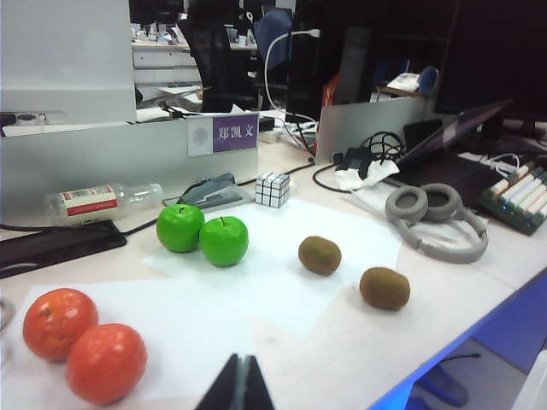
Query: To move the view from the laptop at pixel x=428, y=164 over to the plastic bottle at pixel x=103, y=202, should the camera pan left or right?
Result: Left.
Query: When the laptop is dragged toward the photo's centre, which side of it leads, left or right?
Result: Left.
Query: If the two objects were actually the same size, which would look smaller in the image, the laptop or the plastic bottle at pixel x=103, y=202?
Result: The laptop.
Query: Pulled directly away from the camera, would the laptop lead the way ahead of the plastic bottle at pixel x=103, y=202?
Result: Yes.
